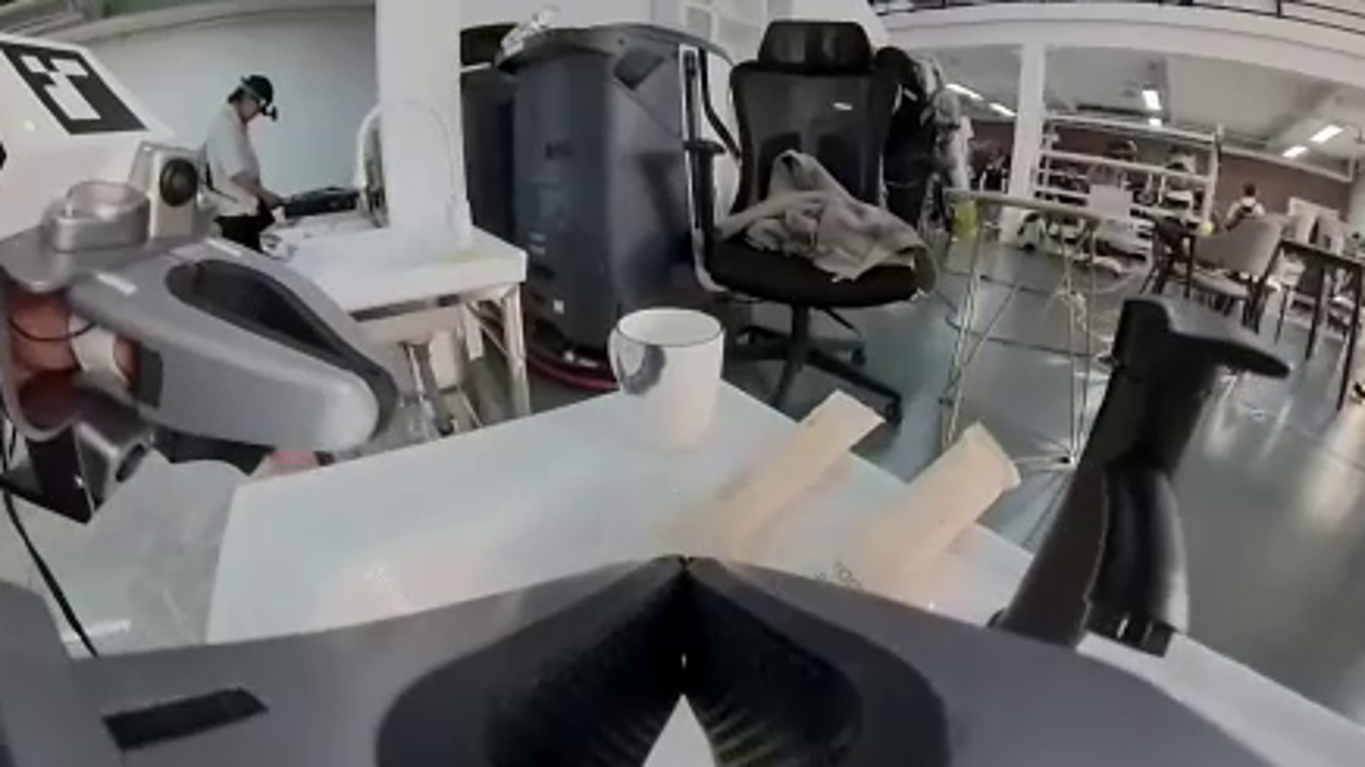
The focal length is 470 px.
- grip width for the cup @ (665, 374): 7.4 centimetres
- the packs @ (787, 471) depth value: 30.1 centimetres
- the cup @ (665, 374) distance to camera: 31.0 centimetres
